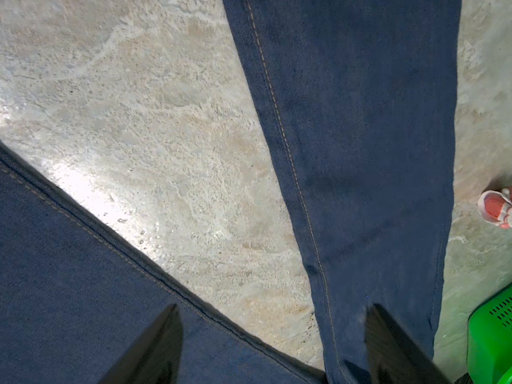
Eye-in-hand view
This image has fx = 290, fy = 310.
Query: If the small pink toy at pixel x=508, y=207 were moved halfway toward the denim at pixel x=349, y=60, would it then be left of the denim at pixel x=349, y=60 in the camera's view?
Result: no
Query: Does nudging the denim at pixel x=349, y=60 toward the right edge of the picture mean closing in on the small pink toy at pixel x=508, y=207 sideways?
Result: yes
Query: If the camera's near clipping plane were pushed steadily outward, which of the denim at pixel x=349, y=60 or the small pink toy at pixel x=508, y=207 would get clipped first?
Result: the denim
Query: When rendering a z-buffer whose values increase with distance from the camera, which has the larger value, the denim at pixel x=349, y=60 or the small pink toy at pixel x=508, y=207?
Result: the small pink toy
